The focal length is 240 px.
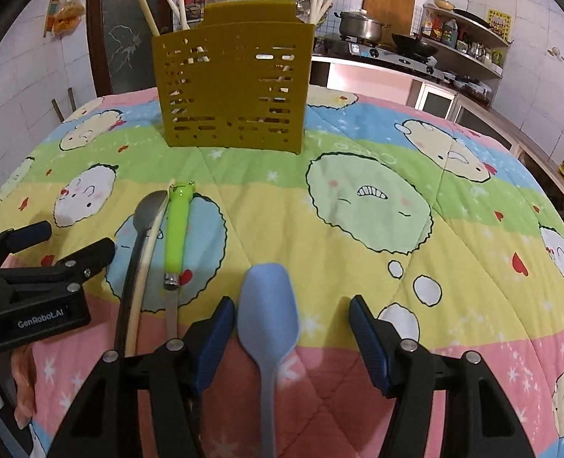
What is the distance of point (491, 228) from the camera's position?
6.28 inches

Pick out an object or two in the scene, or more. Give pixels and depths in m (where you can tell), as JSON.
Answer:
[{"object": "stove", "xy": [389, 54], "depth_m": 0.881}, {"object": "cartoon-print quilt", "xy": [366, 231], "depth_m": 0.156}, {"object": "pot", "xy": [357, 25]}]

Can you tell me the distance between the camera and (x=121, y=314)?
108mm

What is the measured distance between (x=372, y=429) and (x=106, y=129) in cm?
45.9

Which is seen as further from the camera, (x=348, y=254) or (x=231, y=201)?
(x=231, y=201)

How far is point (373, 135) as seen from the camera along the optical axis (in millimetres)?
258

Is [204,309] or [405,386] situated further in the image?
[204,309]

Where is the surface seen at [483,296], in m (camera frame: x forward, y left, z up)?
(0.119, -0.147, -0.048)

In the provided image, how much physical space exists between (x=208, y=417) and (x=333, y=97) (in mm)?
411

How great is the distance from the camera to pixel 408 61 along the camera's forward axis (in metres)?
0.911

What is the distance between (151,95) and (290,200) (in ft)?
1.368

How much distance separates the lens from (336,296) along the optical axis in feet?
0.409

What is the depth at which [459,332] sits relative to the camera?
0.104 m

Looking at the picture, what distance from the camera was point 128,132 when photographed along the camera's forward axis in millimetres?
256

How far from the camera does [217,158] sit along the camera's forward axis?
0.211 m

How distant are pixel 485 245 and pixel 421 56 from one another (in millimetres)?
1488

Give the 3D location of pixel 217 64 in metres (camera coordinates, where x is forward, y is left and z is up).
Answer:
(0.164, 0.058, 0.145)
